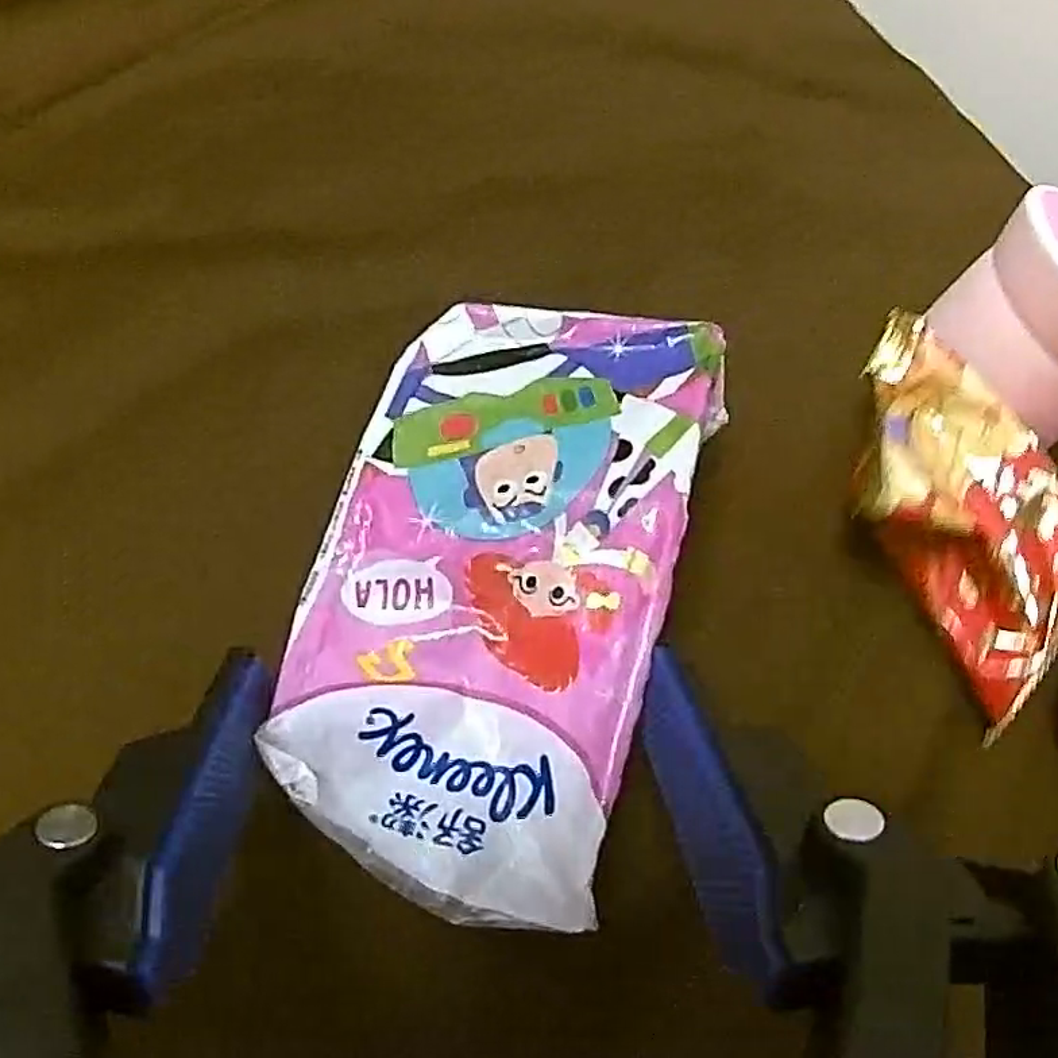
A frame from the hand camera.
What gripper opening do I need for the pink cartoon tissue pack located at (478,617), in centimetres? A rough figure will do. About 6 centimetres across.
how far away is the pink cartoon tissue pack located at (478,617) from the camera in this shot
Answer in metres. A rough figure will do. Maybe 0.12 metres.
